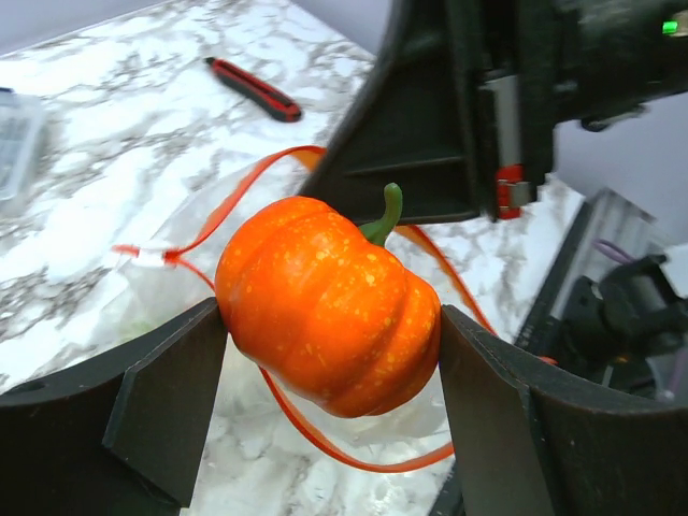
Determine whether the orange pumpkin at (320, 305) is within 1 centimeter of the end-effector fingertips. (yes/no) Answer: No
